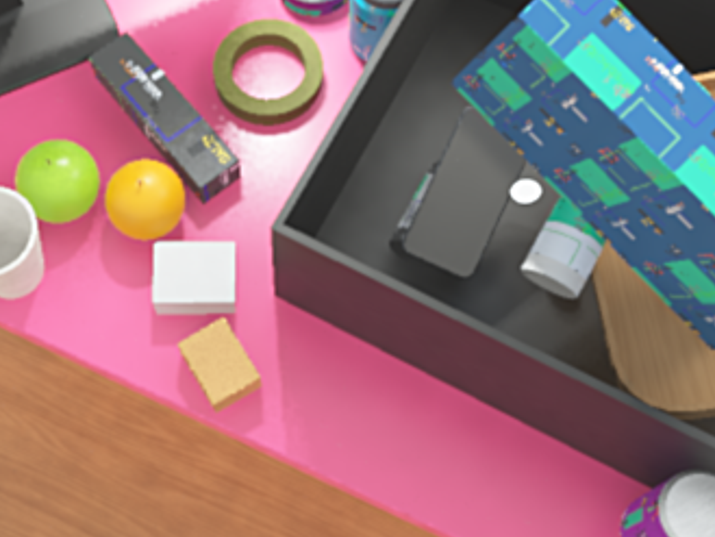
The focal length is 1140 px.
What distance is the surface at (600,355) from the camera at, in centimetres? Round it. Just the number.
109
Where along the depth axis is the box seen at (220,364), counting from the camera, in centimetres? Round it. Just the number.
103
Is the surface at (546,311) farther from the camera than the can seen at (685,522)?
Yep.
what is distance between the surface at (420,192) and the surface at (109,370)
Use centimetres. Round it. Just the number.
34
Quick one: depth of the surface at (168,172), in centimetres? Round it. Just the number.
107
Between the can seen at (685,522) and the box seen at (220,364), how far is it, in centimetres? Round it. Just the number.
40
